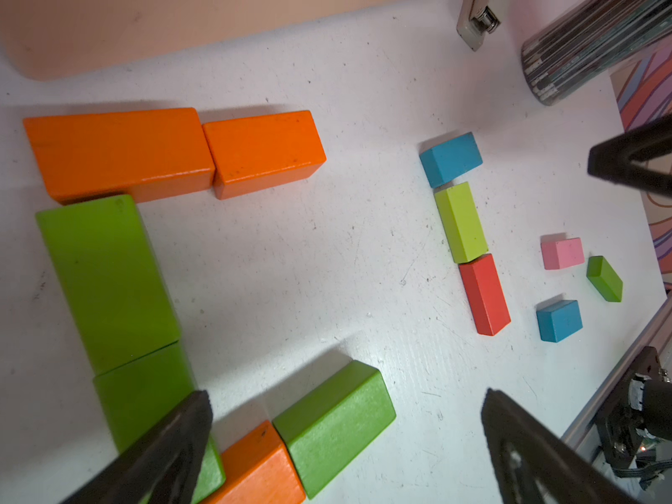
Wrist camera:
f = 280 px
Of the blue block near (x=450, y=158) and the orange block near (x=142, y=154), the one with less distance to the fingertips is the orange block.
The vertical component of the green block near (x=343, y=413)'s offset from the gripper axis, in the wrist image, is 5 cm down.
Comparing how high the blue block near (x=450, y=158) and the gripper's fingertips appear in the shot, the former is higher.
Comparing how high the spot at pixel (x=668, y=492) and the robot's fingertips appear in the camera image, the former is lower.
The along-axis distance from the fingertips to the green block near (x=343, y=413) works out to 3 cm.
